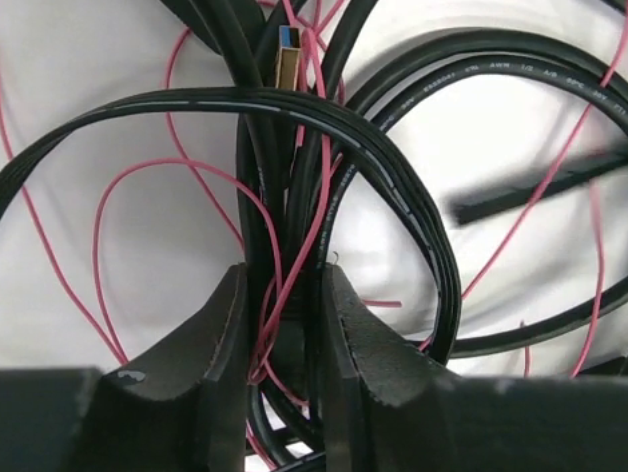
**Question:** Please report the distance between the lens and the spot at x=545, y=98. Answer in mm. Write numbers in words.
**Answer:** One hundred forty-five millimetres.

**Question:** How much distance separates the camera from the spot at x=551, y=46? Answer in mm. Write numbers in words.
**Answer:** One hundred thirty-six millimetres.

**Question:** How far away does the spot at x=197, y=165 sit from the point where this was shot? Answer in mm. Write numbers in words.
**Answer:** One hundred thirty-seven millimetres.

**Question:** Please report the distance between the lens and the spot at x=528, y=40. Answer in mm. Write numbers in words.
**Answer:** One hundred thirty-five millimetres.

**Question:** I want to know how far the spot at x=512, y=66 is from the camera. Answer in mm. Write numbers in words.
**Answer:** One hundred thirty-six millimetres.

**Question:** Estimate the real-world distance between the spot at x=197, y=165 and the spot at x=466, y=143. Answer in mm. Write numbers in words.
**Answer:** Seventy-four millimetres.

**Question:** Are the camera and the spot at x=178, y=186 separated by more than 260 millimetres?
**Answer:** No.

